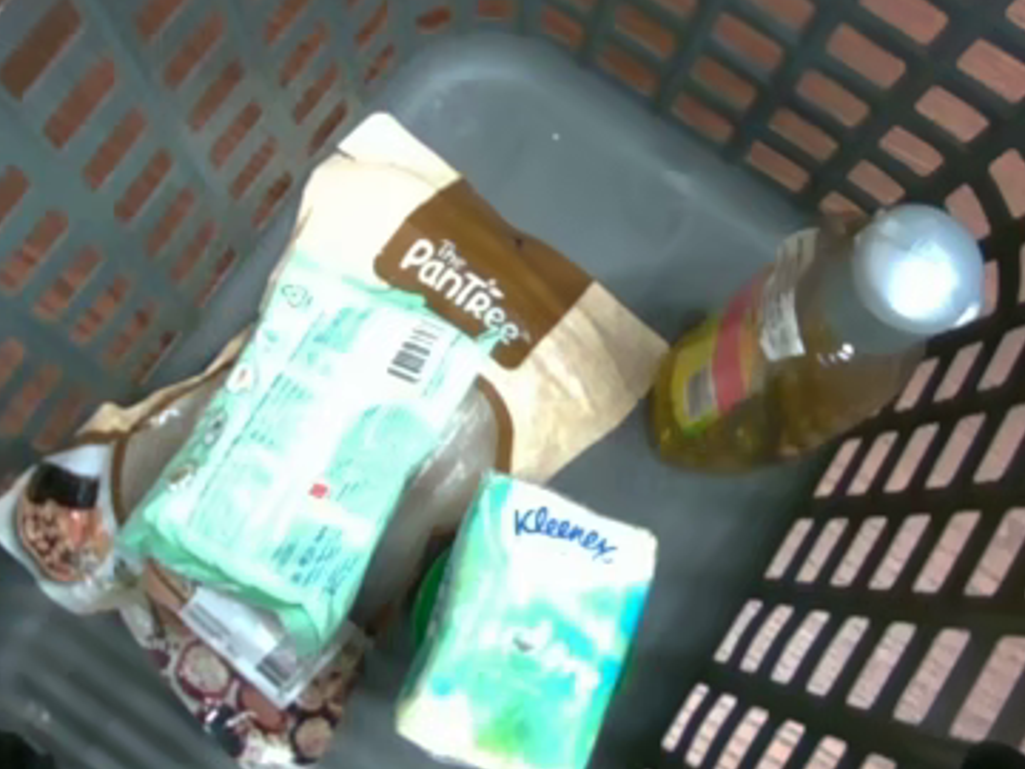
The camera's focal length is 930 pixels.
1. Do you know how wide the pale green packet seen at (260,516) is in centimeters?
6.9
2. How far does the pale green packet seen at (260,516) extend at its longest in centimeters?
11.8
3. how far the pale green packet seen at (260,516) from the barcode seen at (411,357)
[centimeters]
7.4
